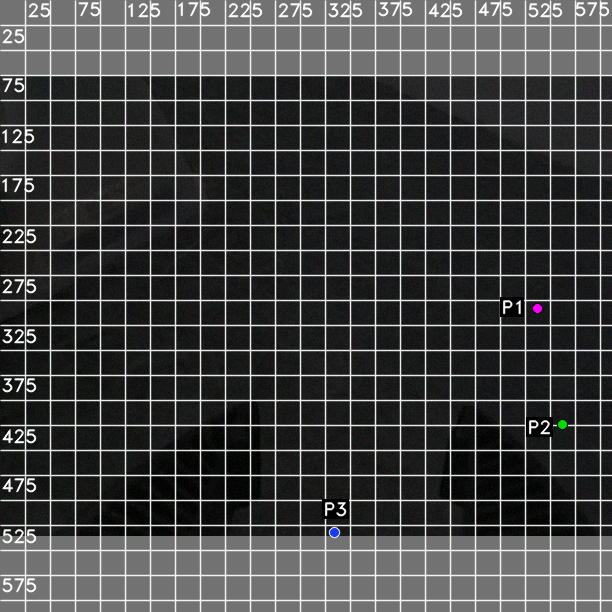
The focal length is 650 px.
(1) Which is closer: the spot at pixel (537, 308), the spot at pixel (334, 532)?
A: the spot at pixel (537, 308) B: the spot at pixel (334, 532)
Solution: B
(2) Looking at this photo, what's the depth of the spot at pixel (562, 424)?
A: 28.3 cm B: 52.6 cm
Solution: A
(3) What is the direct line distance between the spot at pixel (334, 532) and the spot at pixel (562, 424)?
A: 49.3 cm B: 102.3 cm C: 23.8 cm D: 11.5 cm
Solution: D
